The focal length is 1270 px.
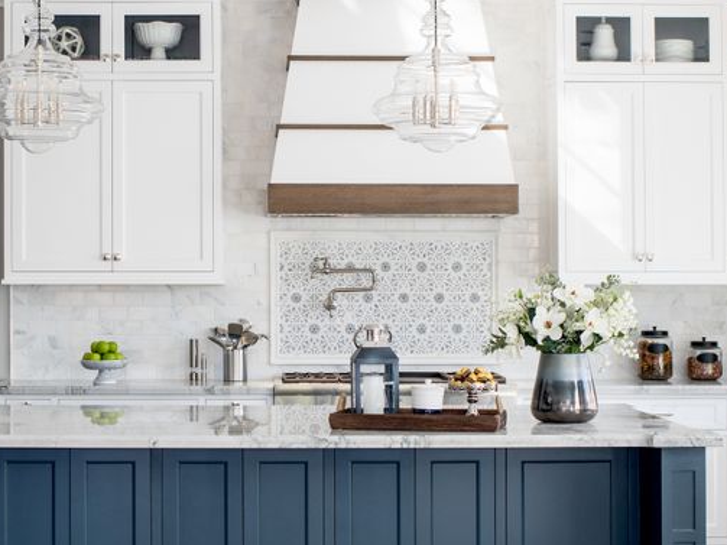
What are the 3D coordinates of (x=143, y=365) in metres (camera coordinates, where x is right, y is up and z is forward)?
(-1.09, -0.46, 6.27)

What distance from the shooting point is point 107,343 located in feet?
20.0

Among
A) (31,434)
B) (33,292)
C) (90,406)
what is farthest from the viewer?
(33,292)

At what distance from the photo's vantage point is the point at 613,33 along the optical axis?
627 cm

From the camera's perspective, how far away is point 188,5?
6021 mm

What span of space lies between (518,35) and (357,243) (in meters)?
1.32

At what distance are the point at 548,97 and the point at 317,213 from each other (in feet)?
4.27

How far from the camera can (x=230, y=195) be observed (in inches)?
248

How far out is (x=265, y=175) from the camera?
20.7 ft

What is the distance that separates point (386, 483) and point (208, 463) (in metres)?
0.59

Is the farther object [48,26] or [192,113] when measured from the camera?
[192,113]

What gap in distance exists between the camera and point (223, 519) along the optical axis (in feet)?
13.7

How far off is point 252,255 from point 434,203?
97cm

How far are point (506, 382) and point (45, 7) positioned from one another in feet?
10.2

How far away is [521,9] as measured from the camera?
21.2 ft

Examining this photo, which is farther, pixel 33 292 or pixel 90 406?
pixel 33 292

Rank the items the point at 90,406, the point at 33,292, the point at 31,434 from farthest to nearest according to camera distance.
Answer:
the point at 33,292 > the point at 90,406 > the point at 31,434

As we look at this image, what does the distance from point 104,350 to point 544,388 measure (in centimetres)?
256

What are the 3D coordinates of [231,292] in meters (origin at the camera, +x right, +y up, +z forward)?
(-0.66, -0.10, 6.31)

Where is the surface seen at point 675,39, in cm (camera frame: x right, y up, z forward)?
(149, 112, 631)

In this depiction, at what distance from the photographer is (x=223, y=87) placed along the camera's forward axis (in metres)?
6.25

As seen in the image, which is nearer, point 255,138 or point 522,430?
point 522,430

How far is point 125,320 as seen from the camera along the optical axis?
6.27 metres
